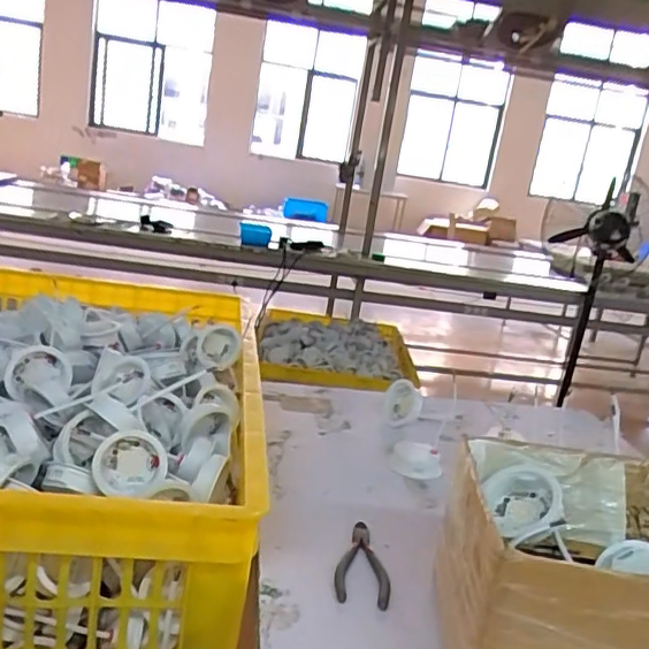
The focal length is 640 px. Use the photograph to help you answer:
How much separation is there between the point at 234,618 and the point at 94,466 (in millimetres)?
212

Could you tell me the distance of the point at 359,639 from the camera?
540 mm

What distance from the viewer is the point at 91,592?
59.4cm

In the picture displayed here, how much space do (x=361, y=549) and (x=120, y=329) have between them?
0.56 meters

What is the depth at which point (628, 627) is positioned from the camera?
1.349 feet

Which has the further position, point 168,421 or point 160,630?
point 168,421

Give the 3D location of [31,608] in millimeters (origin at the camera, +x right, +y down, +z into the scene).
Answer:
(-267, 259, 584)

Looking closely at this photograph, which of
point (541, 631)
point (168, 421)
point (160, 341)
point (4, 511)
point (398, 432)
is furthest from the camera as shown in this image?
point (160, 341)

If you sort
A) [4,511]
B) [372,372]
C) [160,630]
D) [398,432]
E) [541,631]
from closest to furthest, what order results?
[541,631] → [4,511] → [160,630] → [398,432] → [372,372]

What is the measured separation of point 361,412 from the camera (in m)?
1.03

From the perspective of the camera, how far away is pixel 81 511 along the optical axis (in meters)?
0.56

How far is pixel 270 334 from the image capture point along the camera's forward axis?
9.703ft

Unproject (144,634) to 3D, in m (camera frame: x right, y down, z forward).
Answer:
(-0.176, 0.304, 0.626)

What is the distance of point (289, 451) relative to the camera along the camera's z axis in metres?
0.88

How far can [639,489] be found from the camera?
1.920ft

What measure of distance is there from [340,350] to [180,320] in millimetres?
1704

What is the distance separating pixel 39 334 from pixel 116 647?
1.592 ft

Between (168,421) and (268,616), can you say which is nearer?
(268,616)

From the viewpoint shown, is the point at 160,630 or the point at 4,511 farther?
the point at 160,630

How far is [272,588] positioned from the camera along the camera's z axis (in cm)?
58.7

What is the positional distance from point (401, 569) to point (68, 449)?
373mm

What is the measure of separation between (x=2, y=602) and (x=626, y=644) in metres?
0.52

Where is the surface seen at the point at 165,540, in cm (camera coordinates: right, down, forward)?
(-14.1, 19.1, 56.5)
